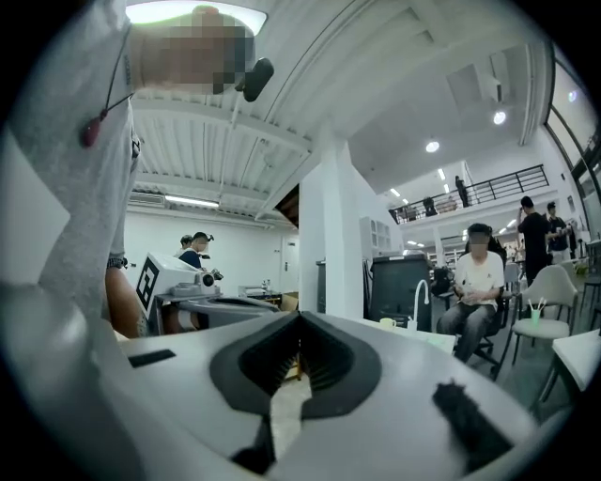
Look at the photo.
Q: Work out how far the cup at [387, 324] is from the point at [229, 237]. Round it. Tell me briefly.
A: Around 4.0 m, point to point.
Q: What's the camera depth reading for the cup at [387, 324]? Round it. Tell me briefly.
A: The cup at [387, 324] sits about 0.7 m away.
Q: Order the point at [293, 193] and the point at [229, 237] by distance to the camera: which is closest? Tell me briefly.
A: That's the point at [293, 193].
